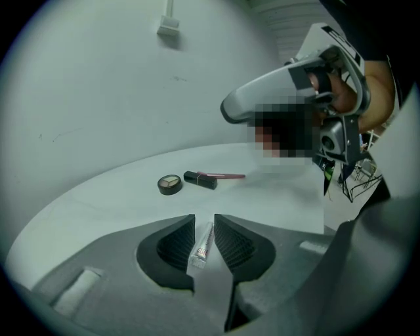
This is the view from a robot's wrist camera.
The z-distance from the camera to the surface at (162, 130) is 37.2 centimeters.
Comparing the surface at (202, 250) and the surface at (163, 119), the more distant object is the surface at (163, 119).
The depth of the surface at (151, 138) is 35.2 centimeters.
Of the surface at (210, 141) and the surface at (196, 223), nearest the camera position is the surface at (196, 223).
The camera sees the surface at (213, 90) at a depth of 46.2 centimeters.
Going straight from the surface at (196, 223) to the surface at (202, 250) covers 4.0 centimeters.
